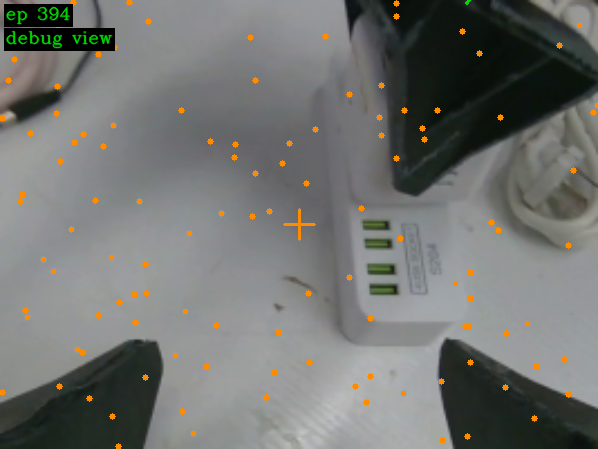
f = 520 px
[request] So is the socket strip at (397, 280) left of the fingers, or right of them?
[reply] Right
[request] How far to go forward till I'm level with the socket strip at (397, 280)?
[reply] 2.3 in
